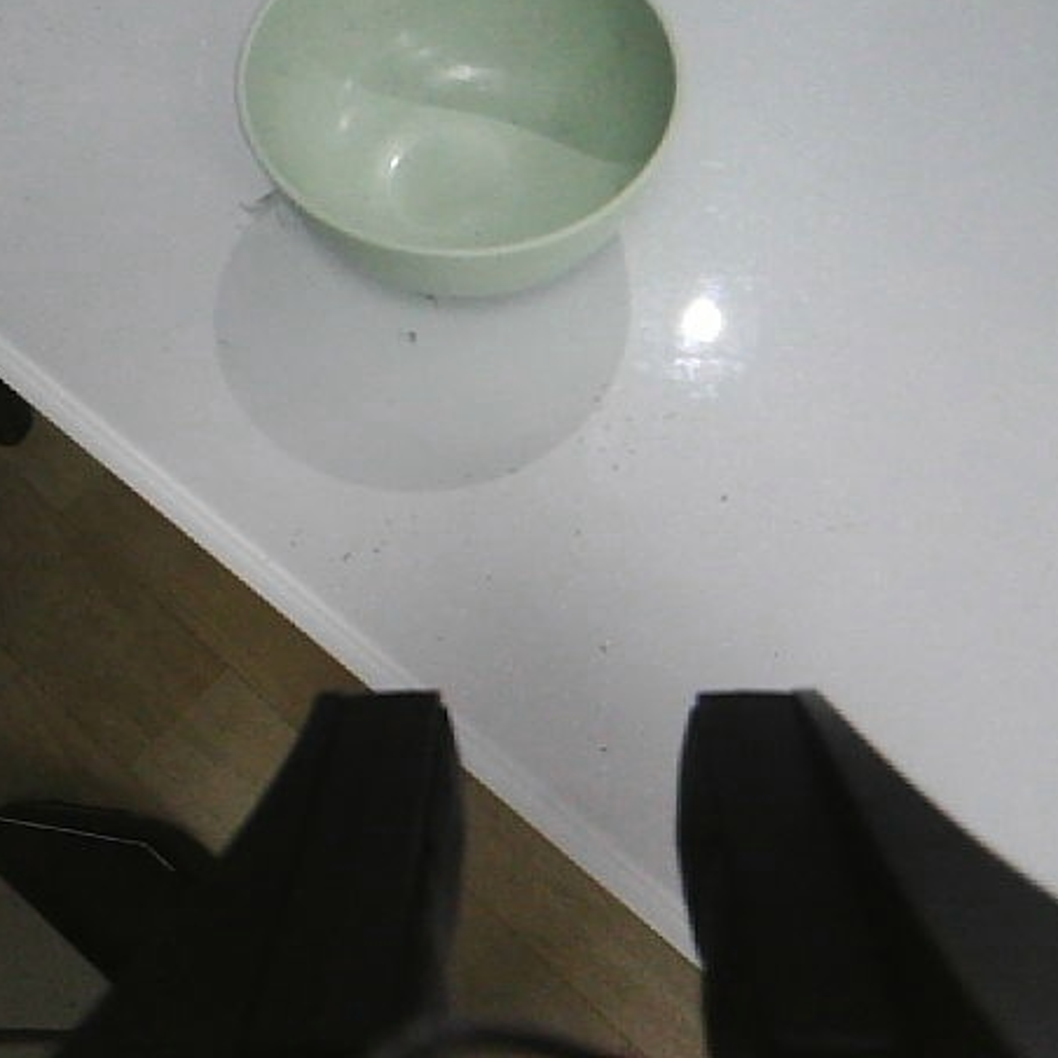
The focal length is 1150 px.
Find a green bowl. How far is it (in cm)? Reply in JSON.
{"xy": [459, 97], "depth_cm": 40.7}
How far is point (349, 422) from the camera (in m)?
0.36
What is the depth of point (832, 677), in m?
0.33
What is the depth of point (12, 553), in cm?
118.5
